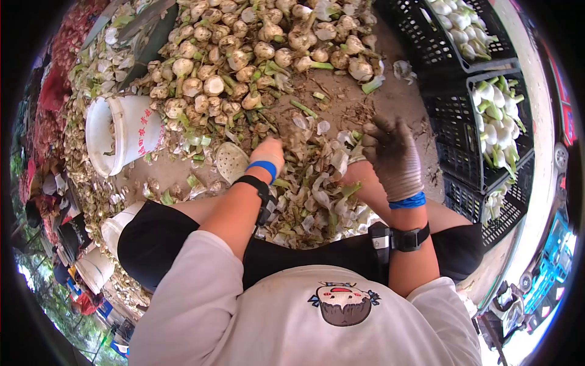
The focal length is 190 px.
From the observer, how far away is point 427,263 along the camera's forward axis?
0.24 meters

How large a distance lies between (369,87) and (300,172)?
0.32m

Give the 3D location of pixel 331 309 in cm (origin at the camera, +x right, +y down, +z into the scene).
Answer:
(3.7, 12.2, 15.9)

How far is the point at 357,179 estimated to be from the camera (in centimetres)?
45.1

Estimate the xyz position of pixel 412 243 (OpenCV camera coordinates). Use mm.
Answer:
(181, 84, 240)

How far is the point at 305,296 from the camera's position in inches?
6.76

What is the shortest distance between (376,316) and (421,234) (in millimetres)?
162

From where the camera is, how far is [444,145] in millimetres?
451

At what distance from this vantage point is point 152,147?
50.0 centimetres

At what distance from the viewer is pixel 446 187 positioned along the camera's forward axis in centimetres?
52.5

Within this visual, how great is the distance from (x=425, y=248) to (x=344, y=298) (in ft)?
0.58

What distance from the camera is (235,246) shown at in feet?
0.88

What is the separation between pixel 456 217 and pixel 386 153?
0.22m

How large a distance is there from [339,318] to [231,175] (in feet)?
1.49

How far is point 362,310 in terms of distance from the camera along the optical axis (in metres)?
0.15

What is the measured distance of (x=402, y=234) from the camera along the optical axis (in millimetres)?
253

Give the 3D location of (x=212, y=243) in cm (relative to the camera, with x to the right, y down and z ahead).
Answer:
(-10.6, 7.2, 22.1)
